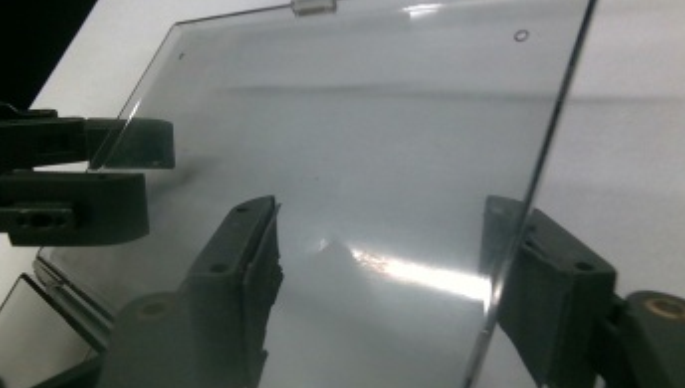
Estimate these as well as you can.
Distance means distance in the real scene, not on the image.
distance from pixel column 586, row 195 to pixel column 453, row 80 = 2.4 inches
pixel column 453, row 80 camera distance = 6.0 inches
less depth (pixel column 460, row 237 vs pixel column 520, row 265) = Pixel column 520, row 265
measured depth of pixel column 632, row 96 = 4.8 inches
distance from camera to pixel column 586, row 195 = 4.6 inches
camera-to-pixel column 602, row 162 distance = 4.6 inches
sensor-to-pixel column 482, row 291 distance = 3.9 inches
